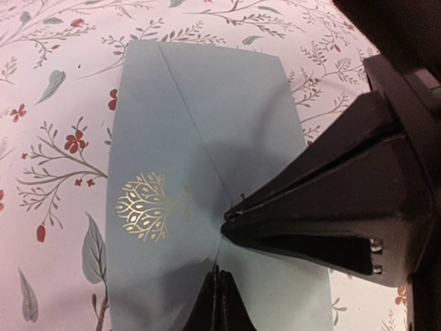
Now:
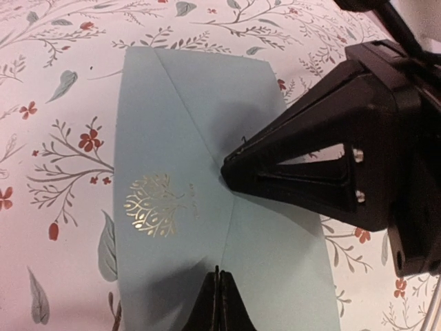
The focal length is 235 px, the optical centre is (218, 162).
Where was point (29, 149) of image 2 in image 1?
[18, 152]
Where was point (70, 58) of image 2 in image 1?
[59, 57]
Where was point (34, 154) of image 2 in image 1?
[23, 157]
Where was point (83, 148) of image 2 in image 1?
[68, 150]
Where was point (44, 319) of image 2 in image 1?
[33, 317]
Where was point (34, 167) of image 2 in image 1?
[22, 170]
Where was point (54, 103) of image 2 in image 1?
[43, 104]
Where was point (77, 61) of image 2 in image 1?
[66, 59]
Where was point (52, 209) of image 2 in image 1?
[39, 211]
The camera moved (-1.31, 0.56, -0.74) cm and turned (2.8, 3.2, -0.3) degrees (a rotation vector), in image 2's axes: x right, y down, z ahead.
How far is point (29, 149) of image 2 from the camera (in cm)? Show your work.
Same point in image 1: (18, 152)
Lens distortion: too large to triangulate
Estimated depth: about 9.8 cm
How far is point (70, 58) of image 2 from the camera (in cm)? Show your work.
Same point in image 1: (59, 57)
Lens distortion: too large to triangulate
Estimated depth: about 12.9 cm
